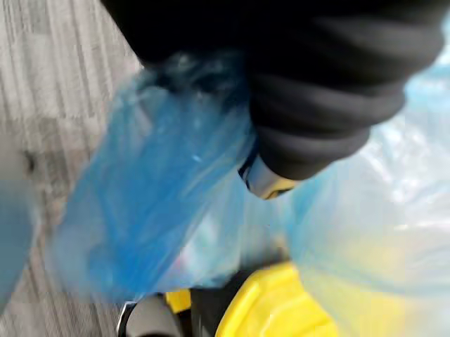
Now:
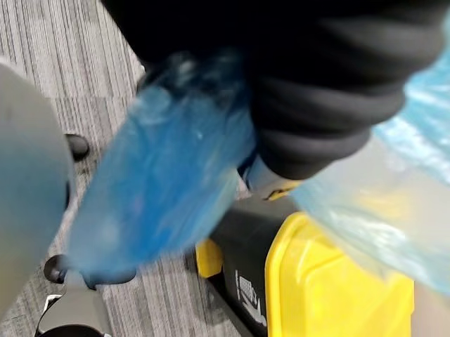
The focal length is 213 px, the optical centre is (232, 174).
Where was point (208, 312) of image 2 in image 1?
out of view
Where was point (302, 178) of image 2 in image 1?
on the gripper
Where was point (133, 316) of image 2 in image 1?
out of view
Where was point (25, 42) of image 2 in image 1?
out of view
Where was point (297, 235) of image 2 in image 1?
out of view
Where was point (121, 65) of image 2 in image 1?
[76, 80]
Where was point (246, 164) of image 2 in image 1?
on the gripper
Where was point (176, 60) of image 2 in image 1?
on the gripper
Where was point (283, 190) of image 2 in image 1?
on the gripper
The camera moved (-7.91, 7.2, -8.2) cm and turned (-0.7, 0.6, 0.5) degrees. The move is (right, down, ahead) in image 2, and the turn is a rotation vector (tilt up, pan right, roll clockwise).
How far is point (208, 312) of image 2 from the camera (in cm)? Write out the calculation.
Same point in image 1: out of view, so can't triangulate
Depth ≈ 73.5 cm
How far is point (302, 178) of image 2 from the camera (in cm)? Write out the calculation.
Same point in image 1: it moves with the camera, so can't triangulate
Depth ≈ 8.1 cm
